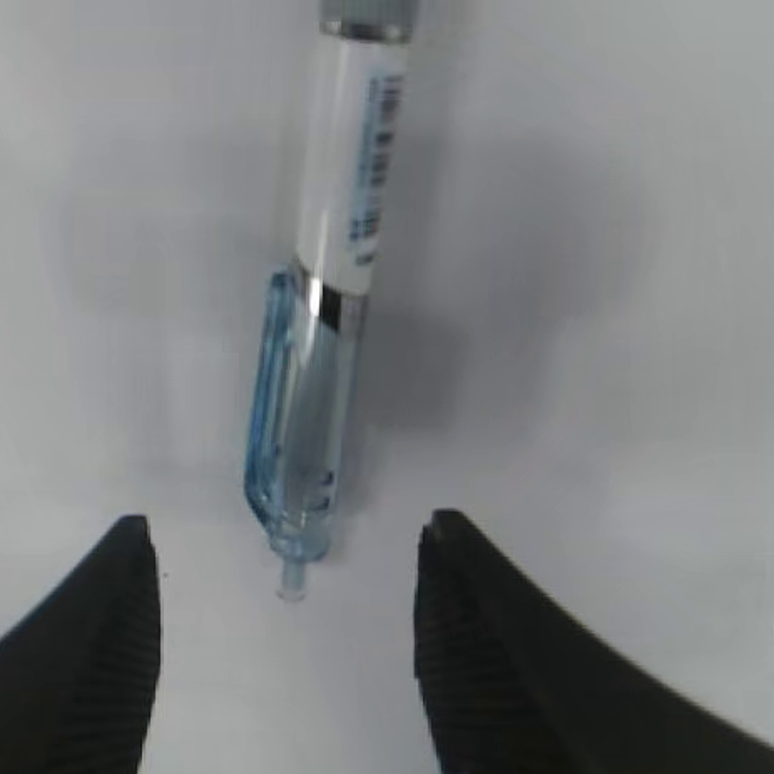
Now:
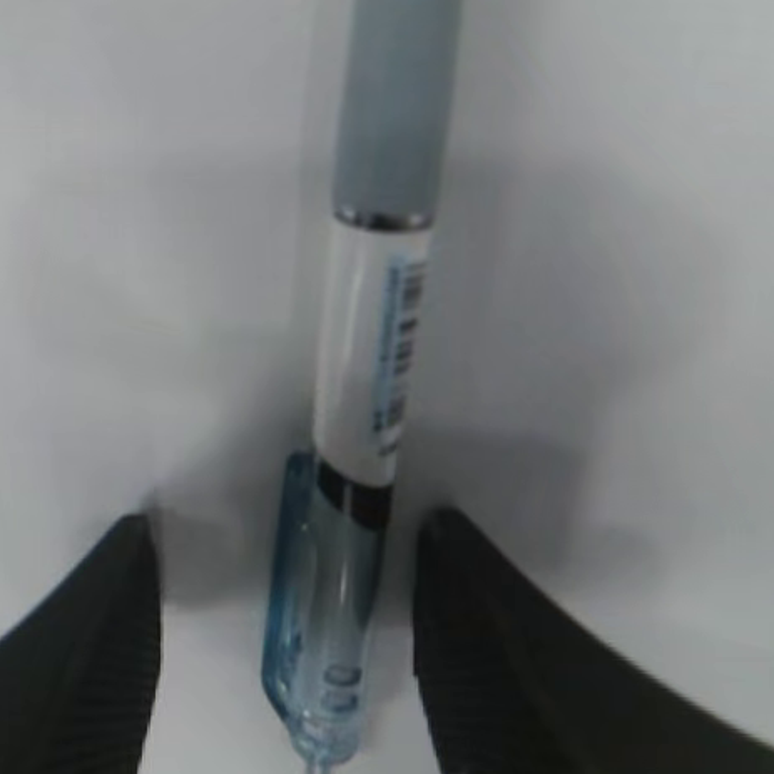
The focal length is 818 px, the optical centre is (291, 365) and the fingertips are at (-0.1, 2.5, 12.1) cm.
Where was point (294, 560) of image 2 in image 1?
[275, 374]
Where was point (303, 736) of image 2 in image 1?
[280, 535]
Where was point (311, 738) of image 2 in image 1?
[288, 536]
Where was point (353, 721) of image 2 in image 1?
[326, 520]
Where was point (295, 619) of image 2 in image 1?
[275, 431]
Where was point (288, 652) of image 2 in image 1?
[268, 463]
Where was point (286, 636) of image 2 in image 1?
[267, 448]
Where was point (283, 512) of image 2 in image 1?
[266, 329]
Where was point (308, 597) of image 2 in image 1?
[287, 402]
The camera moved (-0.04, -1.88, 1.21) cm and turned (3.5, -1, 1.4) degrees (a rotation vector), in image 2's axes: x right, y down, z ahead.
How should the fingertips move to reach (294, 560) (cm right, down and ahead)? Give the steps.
In image 1: (275, 374)
Lens distortion: small
Corrected for the turn = (275, 374) rotated by (-3.5, 1, -1.4) degrees = (290, 424)
Parallax in y = 424 − 560 = -136 px
Pixels from centre = 424 − 365 = 59 px
Depth = (focal length × move down − pixels from centre × move ahead) / parallax = (818 × (-1.88) − 59 × 1.21) / (-136) = (-1537.84 − 71.39) / (-136) = -1609.23 / (-136) = 11.8 cm
Right of the camera = (x − centre x) × depth / focal length = (294 − 291) × 11.8 / 818 = 0.0 cm
Down from the camera = (y − centre y) × depth / focal length = (560 − 365) × 11.8 / 818 = 2.8 cm
Offset = (right, down, depth) − fingertips = (0.0, 2.8, 11.8) − (-0.1, 2.5, 12.1) = (0.1, 0.3, -0.3) cm
Between the fingers? yes
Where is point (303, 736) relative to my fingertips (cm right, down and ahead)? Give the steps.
In image 1: (280, 535)
Lens distortion: small
Corrected for the turn = (280, 535) rotated by (-3.5, 1, -1.4) degrees = (299, 588)
Parallax in y = 588 − 736 = -148 px
Pixels from centre = 588 − 365 = 223 px
Depth = (focal length × move down − pixels from centre × move ahead) / parallax = (818 × (-1.88) − 223 × 1.21) / (-148) = (-1537.84 − 269.83) / (-148) = -1807.67 / (-148) = 12.2 cm
Right of the camera = (x − centre x) × depth / focal length = (303 − 291) × 12.2 / 818 = 0.2 cm
Down from the camera = (y − centre y) × depth / focal length = (736 − 365) × 12.2 / 818 = 5.5 cm
Offset = (right, down, depth) − fingertips = (0.2, 5.5, 12.2) − (-0.1, 2.5, 12.1) = (0.3, 3.0, 0.1) cm
Between the fingers? no
